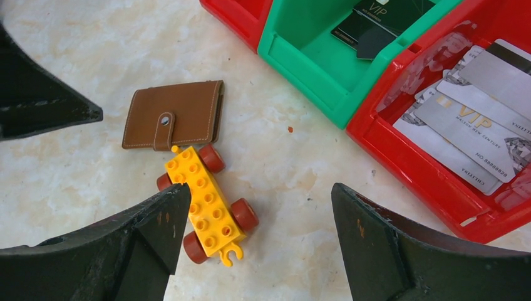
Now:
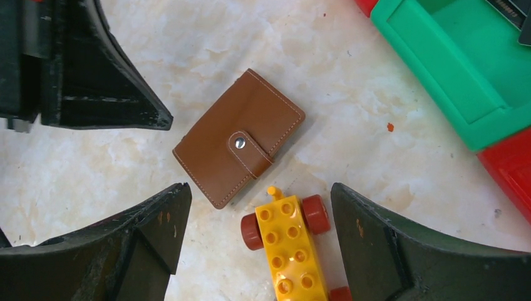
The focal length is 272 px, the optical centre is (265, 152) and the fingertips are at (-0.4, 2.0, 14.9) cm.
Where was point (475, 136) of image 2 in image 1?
[338, 117]
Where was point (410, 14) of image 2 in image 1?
[281, 47]
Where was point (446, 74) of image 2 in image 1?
[311, 81]
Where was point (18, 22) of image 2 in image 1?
out of view
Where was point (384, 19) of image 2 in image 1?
[266, 53]
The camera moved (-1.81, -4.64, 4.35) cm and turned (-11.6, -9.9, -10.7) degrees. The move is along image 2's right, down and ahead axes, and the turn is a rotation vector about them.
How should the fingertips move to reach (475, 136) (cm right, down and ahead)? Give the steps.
In image 1: (338, 117)
Lens distortion: small
Without the rotation = (338, 117) rotated by (11.6, 9.9, 10.7) degrees = (407, 75)
Shift in x = 407 - 475 = -68 px
Pixels from centre = 407 - 265 = 142 px
Depth = (focal length * move right - pixels from centre * move ahead) / shift = (272 * (-1.81) - 142 * 4.35) / (-68) = (-492.32 - 617.7) / (-68) = -1110.02 / (-68) = 16.3 cm
Right of the camera ~ 12.8 cm
Down from the camera ~ -1.0 cm
From the fingertips = (right, down, depth) - fingertips = (12.8, -1.0, 16.3) - (-0.4, 2.0, 14.9) = (13.2, -3.0, 1.4) cm
Between the fingers? no
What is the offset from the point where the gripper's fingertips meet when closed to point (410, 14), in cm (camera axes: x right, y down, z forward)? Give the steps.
In image 1: (281, 47)
Lens distortion: small
Without the rotation = (281, 47) rotated by (11.6, 9.9, 10.7) degrees = (361, -17)
Shift in x = 361 - 410 = -49 px
Pixels from centre = 361 - 265 = 96 px
Depth = (focal length * move right - pixels from centre * move ahead) / shift = (272 * (-1.81) - 96 * 4.35) / (-49) = (-492.32 - 417.6) / (-49) = -909.92 / (-49) = 18.6 cm
Right of the camera ~ 10.1 cm
Down from the camera ~ -9.6 cm
From the fingertips = (right, down, depth) - fingertips = (10.1, -9.6, 18.6) - (-0.4, 2.0, 14.9) = (10.5, -11.6, 3.7) cm
Between the fingers? no
